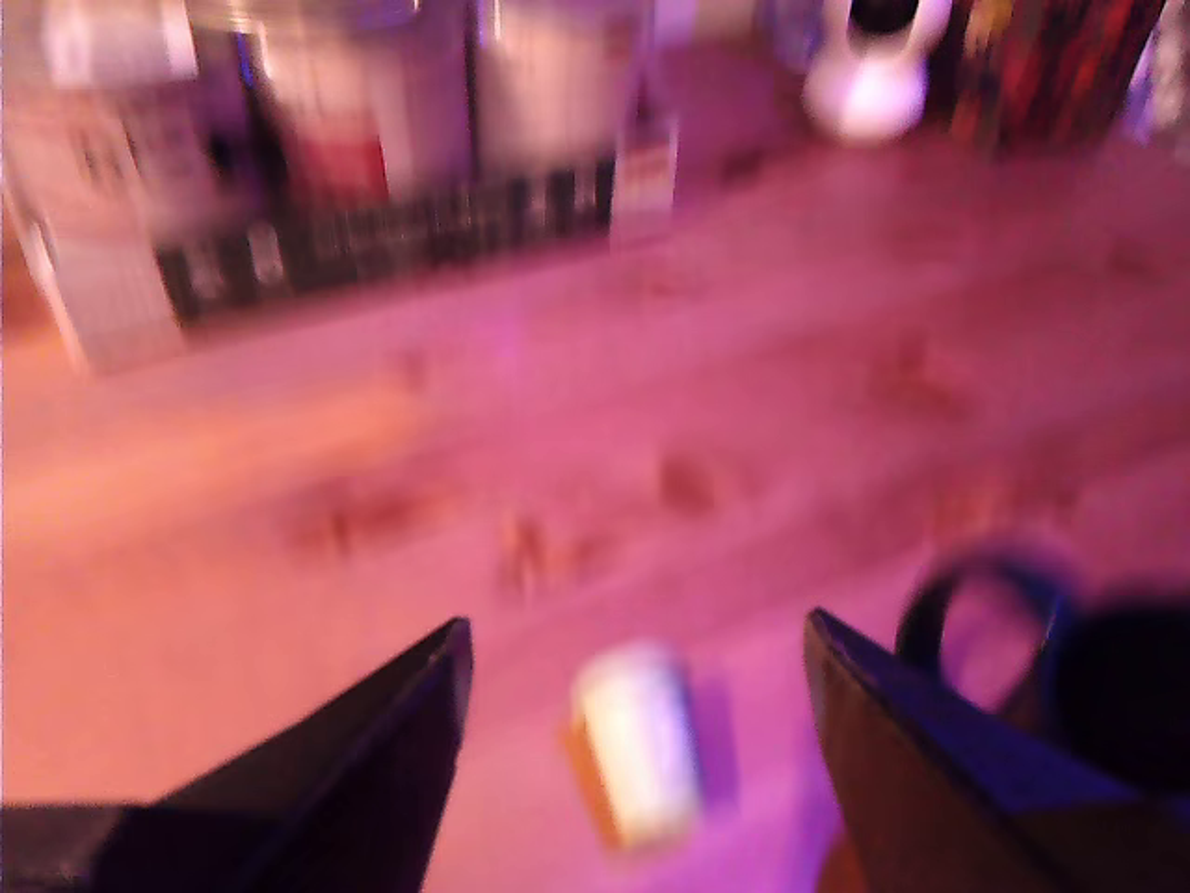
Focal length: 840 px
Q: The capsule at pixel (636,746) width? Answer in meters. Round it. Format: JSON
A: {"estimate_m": 0.03}
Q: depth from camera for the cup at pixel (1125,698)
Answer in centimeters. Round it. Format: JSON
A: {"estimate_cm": 19}
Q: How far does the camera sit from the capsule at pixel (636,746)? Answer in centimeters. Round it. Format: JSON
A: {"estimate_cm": 22}
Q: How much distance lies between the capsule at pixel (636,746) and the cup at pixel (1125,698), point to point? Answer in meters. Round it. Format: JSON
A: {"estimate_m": 0.12}
